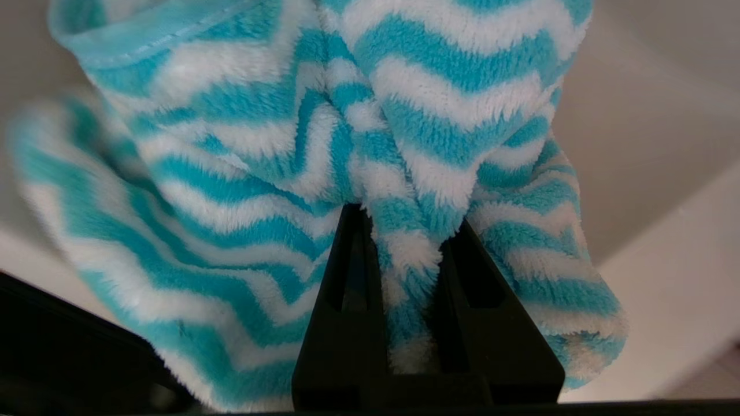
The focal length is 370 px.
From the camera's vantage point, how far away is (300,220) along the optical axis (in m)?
0.125

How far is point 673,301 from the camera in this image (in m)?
0.228

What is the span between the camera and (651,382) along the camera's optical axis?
0.248 meters

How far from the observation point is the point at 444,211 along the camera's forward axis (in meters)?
0.097

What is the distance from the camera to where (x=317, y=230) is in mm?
127

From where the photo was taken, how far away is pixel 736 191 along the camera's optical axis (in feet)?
0.660

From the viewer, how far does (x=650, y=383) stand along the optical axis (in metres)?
0.248

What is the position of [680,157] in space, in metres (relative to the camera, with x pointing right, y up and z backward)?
(0.182, 0.032, -0.215)

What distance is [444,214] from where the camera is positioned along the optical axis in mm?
97

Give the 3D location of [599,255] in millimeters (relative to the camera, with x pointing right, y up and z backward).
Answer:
(134, -26, -216)

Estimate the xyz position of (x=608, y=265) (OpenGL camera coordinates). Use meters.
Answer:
(0.138, -0.031, -0.213)

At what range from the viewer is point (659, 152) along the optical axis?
220 mm
